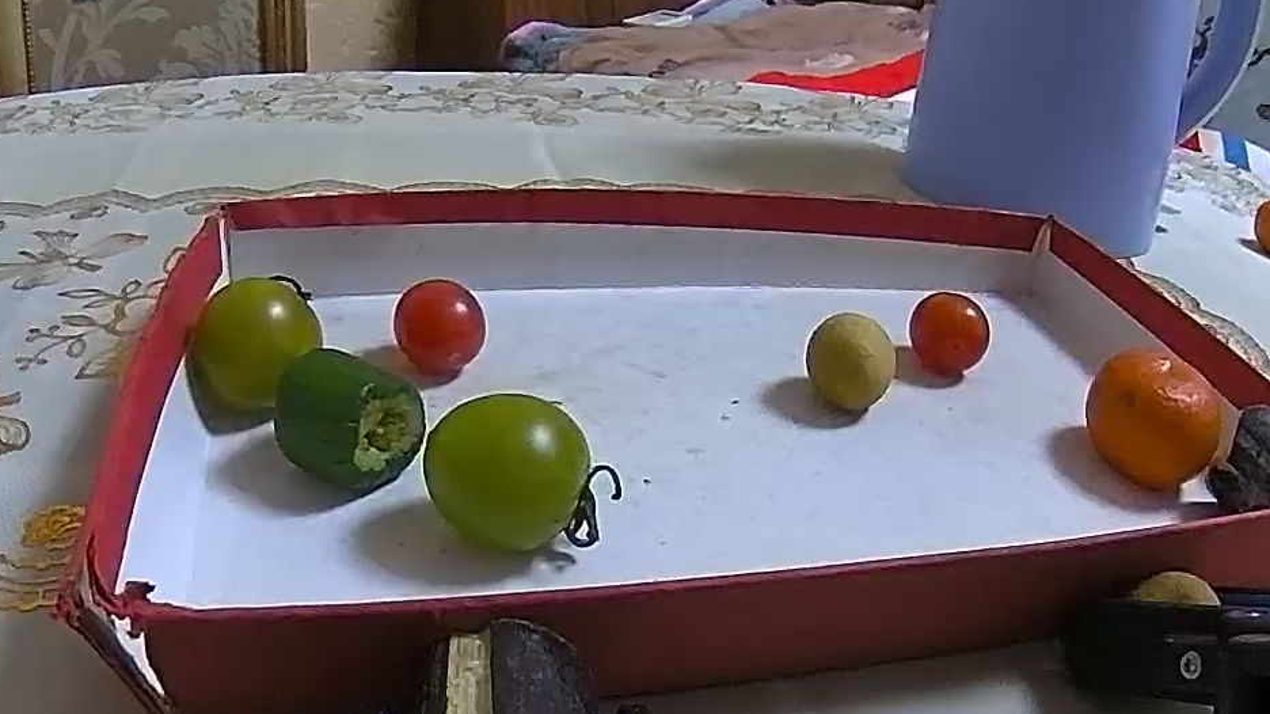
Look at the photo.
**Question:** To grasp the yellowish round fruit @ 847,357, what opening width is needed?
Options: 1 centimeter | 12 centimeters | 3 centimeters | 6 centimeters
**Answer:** 3 centimeters

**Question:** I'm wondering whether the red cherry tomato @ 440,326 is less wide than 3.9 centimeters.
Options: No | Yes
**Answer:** Yes

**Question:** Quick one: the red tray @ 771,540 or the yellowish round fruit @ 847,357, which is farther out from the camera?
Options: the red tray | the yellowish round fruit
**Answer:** the yellowish round fruit

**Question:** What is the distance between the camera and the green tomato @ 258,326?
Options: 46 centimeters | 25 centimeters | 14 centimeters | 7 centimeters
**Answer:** 25 centimeters

